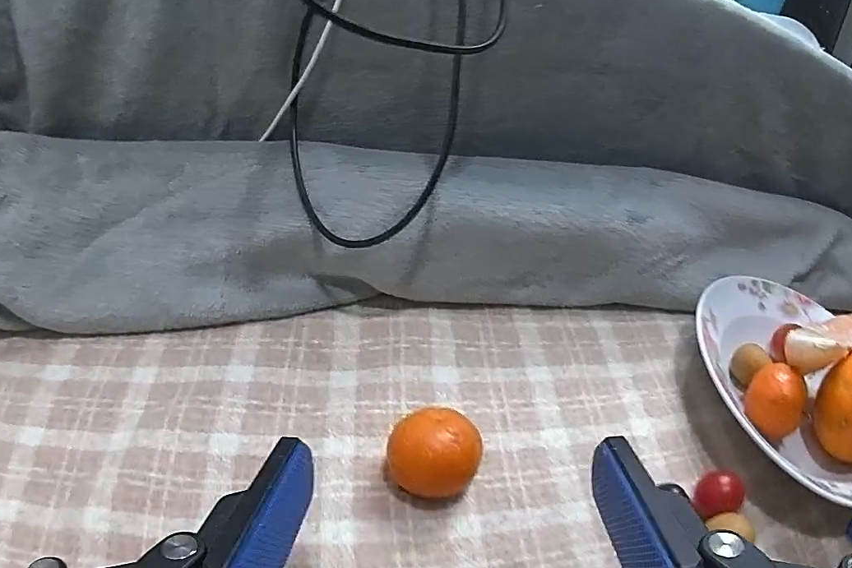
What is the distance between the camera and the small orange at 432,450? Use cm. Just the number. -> 17.6
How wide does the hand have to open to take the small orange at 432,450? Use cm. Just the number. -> 3.6
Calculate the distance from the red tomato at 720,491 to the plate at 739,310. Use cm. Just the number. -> 14.4
